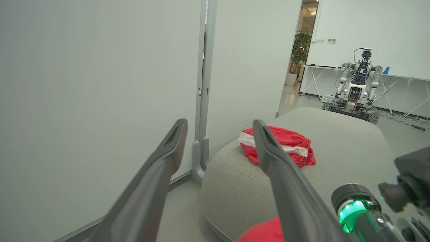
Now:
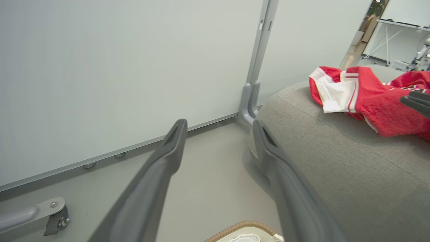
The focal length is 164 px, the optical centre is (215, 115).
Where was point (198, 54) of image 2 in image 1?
[141, 125]
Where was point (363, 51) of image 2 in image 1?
[299, 90]
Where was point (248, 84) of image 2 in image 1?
[197, 142]
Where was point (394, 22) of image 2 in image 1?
[316, 66]
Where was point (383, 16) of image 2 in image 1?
[307, 62]
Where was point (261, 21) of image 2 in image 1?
[199, 89]
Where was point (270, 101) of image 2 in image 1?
[212, 162]
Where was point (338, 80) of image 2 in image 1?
hidden
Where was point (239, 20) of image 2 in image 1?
[177, 91]
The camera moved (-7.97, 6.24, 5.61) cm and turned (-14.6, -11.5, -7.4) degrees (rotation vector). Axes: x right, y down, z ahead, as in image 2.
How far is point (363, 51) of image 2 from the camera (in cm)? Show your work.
Match in image 1: (299, 90)
Lens distortion: too large to triangulate
Depth ≈ 313.3 cm
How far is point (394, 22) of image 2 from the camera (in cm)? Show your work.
Match in image 1: (316, 66)
Lens distortion: too large to triangulate
Depth ≈ 243.7 cm
